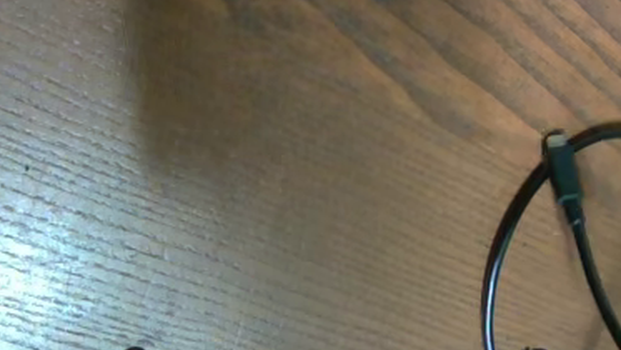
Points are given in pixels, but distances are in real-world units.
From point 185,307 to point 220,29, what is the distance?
92 millimetres

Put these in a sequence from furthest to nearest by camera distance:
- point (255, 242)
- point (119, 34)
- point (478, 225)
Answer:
point (478, 225)
point (255, 242)
point (119, 34)

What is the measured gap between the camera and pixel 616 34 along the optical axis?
0.685 ft

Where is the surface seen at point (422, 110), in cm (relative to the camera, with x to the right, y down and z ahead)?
(4.0, -2.3, 19.3)

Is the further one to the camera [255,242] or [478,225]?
[478,225]

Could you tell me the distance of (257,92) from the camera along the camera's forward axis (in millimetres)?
176

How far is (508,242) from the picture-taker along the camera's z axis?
0.213 metres

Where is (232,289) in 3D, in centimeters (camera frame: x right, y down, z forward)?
(-2.7, 3.9, 18.8)

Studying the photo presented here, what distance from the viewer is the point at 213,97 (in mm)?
173

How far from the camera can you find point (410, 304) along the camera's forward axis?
0.685 feet

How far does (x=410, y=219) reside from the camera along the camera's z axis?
201mm

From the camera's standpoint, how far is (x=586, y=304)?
0.235 m

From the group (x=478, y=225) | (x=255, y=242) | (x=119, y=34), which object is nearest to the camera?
(x=119, y=34)

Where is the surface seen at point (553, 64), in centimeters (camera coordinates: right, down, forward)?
(9.3, -4.3, 20.4)

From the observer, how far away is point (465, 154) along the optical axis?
0.661ft

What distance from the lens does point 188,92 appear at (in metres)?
0.170

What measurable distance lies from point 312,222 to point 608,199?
5.22 inches

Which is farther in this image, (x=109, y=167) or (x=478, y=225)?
(x=478, y=225)

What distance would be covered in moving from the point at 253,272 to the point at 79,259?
5.6 cm

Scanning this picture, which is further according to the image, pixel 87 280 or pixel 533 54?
pixel 533 54

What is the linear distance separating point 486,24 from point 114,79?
12.8 centimetres

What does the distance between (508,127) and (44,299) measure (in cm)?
17.2

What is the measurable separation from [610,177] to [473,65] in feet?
0.277
